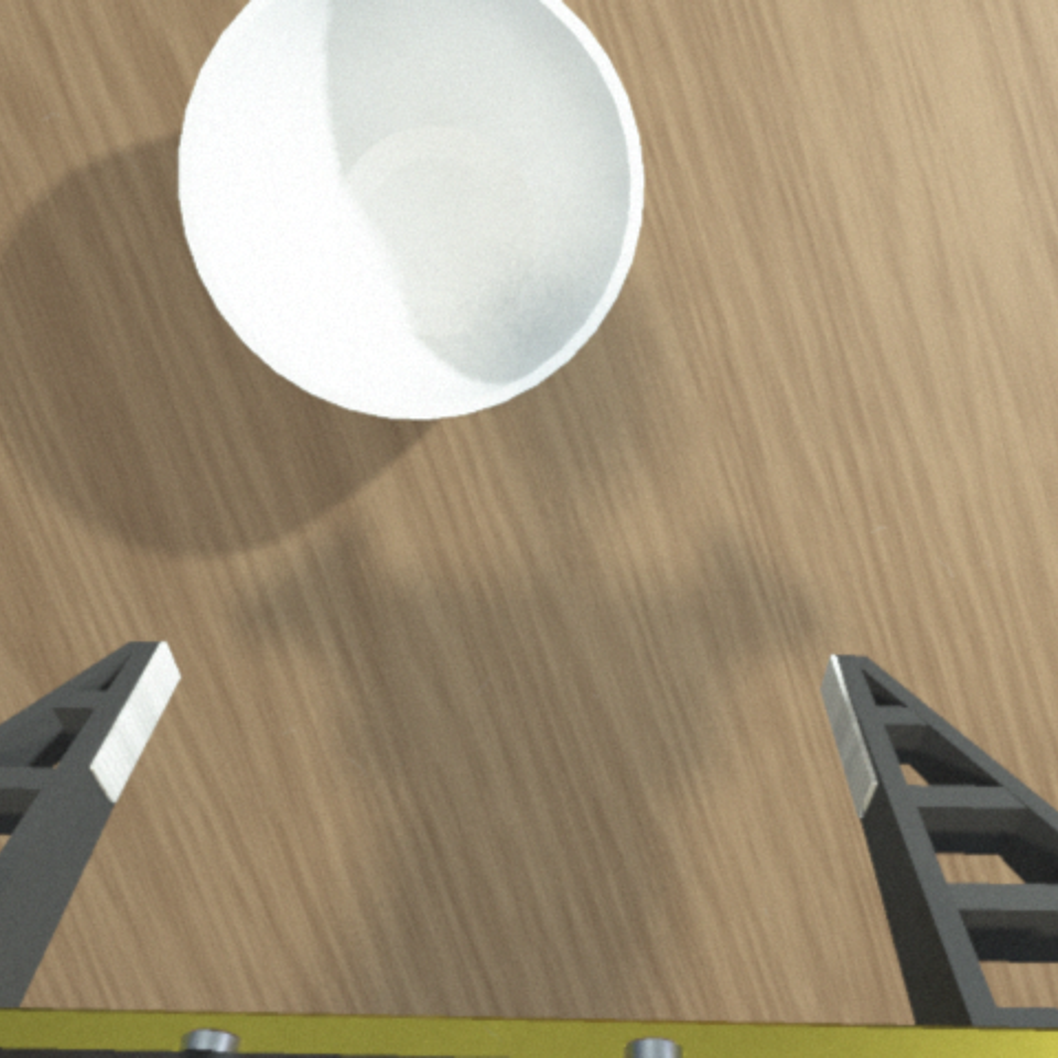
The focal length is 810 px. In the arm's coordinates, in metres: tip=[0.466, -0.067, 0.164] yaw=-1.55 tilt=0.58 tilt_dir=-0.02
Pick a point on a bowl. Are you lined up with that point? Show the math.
Bowl: at (411, 195)
Where the gripper would land: (528, 551)
Error right in the picture ≈ -0.036 m
Error up in the picture ≈ 0.107 m
Picture right, in the arm's axes = (cos(yaw), sin(yaw)) = (cos(-1.55), sin(-1.55)) = (0.021, -1.000)
Picture up, in the arm's axes = (-sin(yaw), cos(yaw)) = (1.000, 0.021)
Move = error right · picture right + error up · picture up = -0.036 · (0.021, -1.000) + 0.107 · (1.000, 0.021) = (0.106, 0.038) m
Goal = tip + move = (0.466, -0.067) + (0.106, 0.038) = (0.572, -0.029) m
Length of the move = √(0.106² + 0.038²) = 0.113 m
Lined up (within 0.02 m)? 0.113 ≥ 0.02, so no
